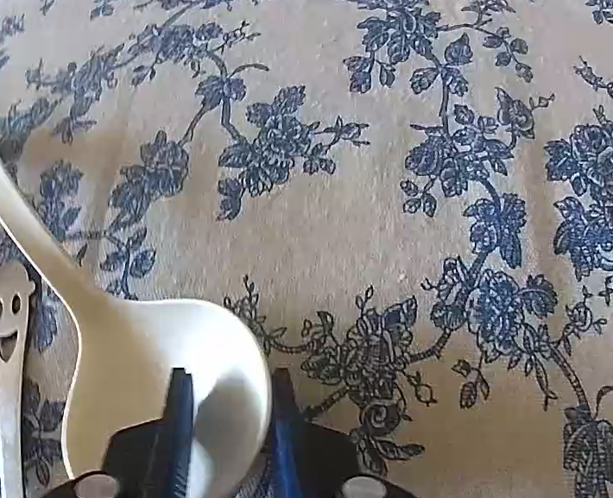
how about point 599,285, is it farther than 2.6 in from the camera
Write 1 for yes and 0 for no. 1
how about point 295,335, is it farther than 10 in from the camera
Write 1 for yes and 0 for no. 0
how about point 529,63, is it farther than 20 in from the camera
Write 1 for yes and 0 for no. 0
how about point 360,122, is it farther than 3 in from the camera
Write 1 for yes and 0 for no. 1
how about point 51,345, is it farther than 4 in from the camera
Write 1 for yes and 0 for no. 1
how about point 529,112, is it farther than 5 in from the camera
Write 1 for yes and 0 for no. 1
